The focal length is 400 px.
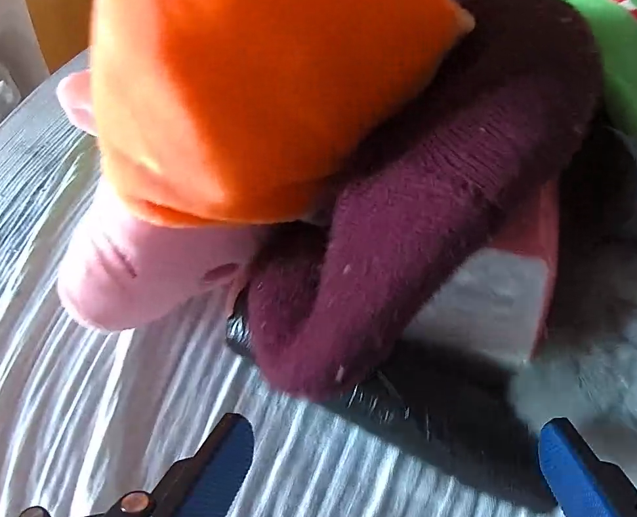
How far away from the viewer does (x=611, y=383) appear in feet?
0.317

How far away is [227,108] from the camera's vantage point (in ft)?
0.277

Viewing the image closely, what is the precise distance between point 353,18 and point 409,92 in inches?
1.09

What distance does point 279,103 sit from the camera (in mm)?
87

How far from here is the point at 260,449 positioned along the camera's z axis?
5.80 inches

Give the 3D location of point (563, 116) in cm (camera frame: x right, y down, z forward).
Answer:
(5.7, -3.7, 8.0)

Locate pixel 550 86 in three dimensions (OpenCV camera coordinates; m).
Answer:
(0.055, -0.045, 0.083)

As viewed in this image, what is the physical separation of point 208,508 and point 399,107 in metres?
0.111

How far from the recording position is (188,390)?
6.47 inches

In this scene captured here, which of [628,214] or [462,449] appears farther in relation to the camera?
[462,449]

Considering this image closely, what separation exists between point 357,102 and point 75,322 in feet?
0.614

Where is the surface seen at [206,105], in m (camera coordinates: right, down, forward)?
(-0.026, -0.034, 0.082)

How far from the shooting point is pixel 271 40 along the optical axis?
0.075 metres

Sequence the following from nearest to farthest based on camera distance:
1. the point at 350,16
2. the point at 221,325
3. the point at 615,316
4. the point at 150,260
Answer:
the point at 350,16, the point at 615,316, the point at 150,260, the point at 221,325

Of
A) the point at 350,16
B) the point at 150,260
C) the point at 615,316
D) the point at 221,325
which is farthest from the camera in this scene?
the point at 221,325

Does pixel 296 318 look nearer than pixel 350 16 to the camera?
No

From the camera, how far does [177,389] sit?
0.165 m

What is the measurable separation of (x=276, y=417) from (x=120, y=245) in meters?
0.091

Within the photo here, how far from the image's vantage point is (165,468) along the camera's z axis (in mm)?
144

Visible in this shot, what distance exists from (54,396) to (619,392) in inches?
9.60

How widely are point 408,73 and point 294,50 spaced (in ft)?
0.099

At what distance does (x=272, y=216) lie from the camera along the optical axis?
118 millimetres

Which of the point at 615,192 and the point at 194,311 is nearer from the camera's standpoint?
the point at 615,192
